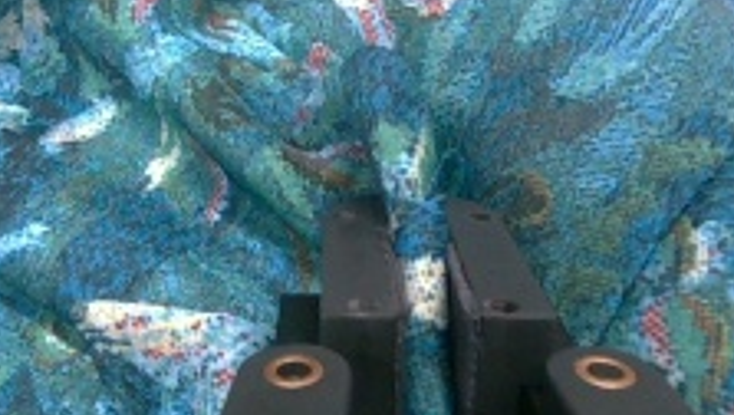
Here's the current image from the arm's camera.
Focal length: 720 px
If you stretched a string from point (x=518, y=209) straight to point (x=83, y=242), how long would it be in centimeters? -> The estimated distance from point (x=83, y=242) to point (x=518, y=209) is 6.1 cm.
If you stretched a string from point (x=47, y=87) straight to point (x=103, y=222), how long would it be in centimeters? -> The estimated distance from point (x=103, y=222) to point (x=47, y=87) is 4.0 cm.
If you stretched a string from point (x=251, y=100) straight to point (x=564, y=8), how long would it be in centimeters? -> The estimated distance from point (x=564, y=8) to point (x=251, y=100) is 4.8 cm.
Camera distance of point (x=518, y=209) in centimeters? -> Point (x=518, y=209) has a depth from the camera of 9.3 cm.
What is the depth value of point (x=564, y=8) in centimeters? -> From the viewpoint of this photo, point (x=564, y=8) is 10.3 cm away.
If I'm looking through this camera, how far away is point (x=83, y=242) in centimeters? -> From the viewpoint of this photo, point (x=83, y=242) is 10.2 cm away.
